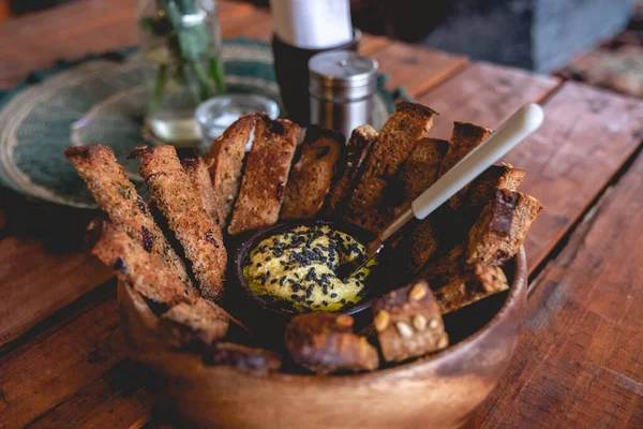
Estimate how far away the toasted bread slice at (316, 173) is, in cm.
39.8
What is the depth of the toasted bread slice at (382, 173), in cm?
38.3
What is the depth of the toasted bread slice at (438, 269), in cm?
33.4
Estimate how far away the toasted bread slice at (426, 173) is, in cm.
36.8
